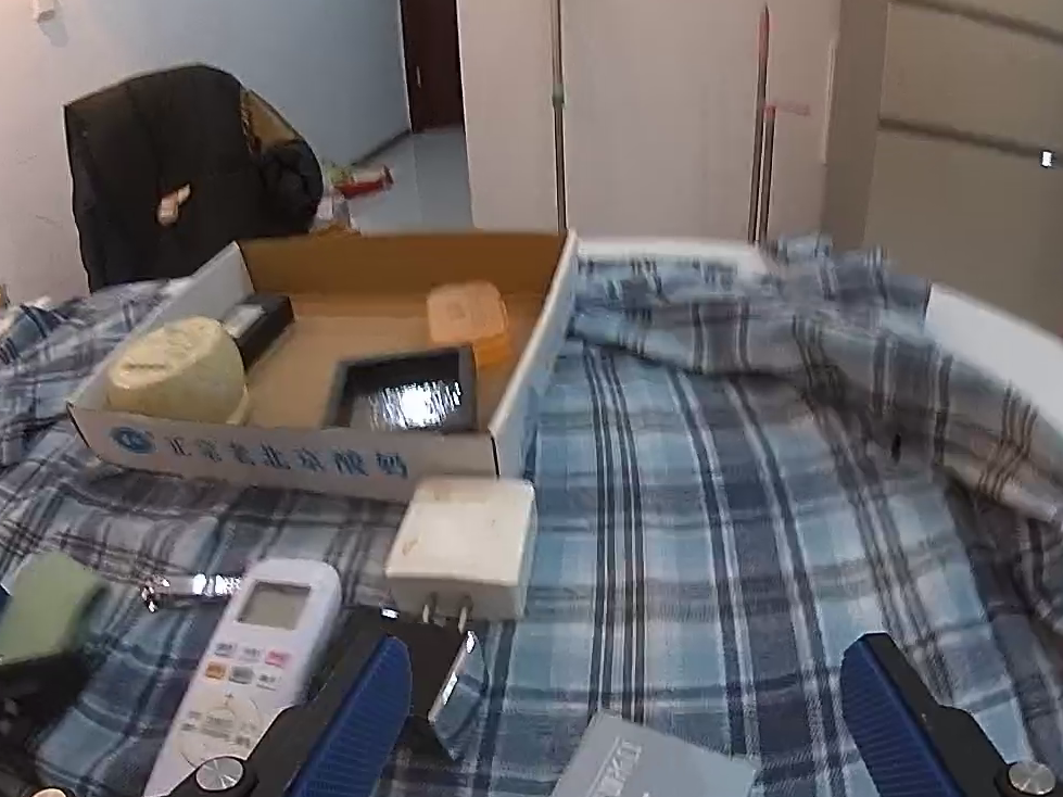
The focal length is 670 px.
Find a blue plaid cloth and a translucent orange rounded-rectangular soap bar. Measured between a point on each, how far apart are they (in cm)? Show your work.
Blue plaid cloth: at (763, 468), depth ≈ 27.9 cm
Translucent orange rounded-rectangular soap bar: at (468, 312), depth ≈ 33.9 cm
Difference in the image plane ≈ 16.2 cm
Depth difference = 33.9 − 27.9 = 6.0 cm
Total distance = √(difference in the image plane² + depth difference²) = √(16.2² + 6.0²) = 17.3 cm
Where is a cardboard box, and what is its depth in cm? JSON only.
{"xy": [359, 292], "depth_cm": 39.6}
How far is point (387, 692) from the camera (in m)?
0.100
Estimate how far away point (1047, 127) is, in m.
0.972
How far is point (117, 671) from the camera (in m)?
0.187
